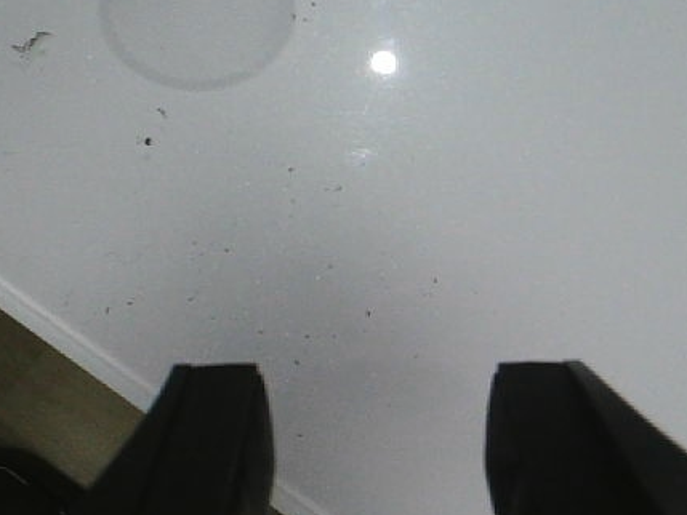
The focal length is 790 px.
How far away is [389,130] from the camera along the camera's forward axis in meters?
0.370

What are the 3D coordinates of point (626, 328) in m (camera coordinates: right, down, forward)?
(0.124, 0.031, 0.346)

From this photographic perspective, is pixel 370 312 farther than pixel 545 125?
No

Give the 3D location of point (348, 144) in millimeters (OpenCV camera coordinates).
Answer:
(2, -53, 366)

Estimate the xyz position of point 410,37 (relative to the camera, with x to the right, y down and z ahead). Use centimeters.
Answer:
(3.3, -11.0, 38.6)

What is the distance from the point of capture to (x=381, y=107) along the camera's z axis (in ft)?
1.224

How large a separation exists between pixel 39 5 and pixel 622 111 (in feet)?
0.940

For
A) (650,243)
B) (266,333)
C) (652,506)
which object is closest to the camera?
(652,506)

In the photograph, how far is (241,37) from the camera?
380mm

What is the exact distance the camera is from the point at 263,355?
0.333m

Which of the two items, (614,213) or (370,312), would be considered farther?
(614,213)

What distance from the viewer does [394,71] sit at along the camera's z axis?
0.380 metres

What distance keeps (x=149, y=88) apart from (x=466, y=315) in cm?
18.0

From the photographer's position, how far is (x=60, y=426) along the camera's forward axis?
1.041 meters

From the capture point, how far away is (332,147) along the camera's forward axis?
365mm

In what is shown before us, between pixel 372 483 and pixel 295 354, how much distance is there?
0.197ft

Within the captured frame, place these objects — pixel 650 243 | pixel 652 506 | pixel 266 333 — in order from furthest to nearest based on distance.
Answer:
pixel 650 243 > pixel 266 333 > pixel 652 506

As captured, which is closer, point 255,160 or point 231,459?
point 231,459

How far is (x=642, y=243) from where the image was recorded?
14.15 inches

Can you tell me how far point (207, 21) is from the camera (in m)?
0.381

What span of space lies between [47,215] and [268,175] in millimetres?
97

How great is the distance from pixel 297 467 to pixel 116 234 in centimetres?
12.6

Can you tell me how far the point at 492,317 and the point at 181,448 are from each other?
0.866 feet
